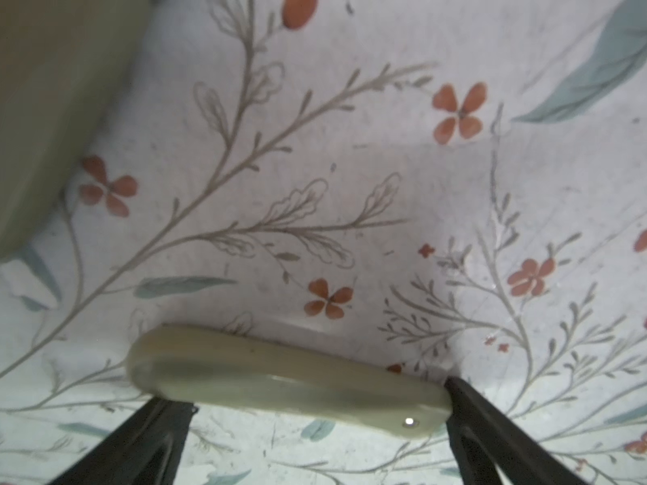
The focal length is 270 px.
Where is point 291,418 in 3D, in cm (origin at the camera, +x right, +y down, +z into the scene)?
(-1.2, 6.3, 10.4)

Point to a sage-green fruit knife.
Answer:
(286,386)

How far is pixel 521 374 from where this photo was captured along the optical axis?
89 mm

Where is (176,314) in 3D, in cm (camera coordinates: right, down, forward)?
(-4.1, 1.9, 7.7)

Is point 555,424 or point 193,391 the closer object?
point 193,391

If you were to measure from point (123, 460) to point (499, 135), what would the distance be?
0.369ft

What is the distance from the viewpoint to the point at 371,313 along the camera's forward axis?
0.078 m

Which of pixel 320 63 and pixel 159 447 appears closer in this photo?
pixel 320 63

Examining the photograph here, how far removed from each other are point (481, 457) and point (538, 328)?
0.043 metres

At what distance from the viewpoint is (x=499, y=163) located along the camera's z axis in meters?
0.062

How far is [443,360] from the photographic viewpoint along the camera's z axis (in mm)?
85

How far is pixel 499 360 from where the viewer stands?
0.284 feet

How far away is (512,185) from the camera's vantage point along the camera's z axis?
6.4 centimetres

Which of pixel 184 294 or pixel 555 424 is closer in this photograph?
pixel 184 294

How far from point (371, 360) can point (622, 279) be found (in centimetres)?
7.2

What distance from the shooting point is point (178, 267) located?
7.1cm

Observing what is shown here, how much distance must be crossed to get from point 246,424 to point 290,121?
10.5cm

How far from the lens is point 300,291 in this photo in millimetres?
75
